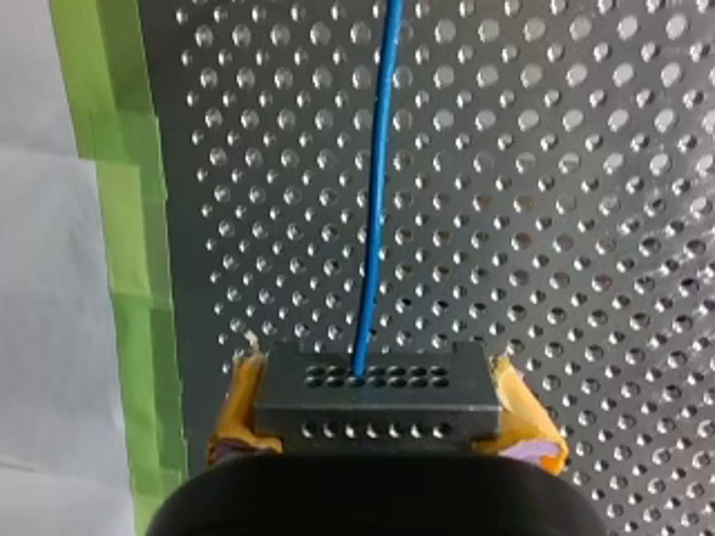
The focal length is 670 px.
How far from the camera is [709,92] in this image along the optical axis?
297 mm

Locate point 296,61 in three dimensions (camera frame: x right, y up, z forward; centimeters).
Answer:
(-3.0, 10.2, 33.5)

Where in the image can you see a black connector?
(378, 412)

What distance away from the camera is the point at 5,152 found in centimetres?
39.4

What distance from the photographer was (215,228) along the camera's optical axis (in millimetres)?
378

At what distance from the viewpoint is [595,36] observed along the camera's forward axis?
0.984 ft

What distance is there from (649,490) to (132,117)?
1.148 ft

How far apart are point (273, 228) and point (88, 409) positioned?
0.647 ft

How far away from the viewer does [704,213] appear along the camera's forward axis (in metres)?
0.32

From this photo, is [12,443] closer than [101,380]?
No

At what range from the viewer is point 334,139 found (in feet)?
1.13

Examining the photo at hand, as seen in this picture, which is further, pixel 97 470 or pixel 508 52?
pixel 97 470

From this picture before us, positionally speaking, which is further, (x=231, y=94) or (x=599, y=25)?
(x=231, y=94)

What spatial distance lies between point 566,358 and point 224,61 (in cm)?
23.5

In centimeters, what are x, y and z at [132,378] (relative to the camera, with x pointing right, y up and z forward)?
(-14.3, -7.1, 43.0)

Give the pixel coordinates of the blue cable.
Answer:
[374,190]

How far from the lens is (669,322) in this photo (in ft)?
1.10

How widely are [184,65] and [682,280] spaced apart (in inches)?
10.69

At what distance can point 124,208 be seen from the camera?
38.8 cm
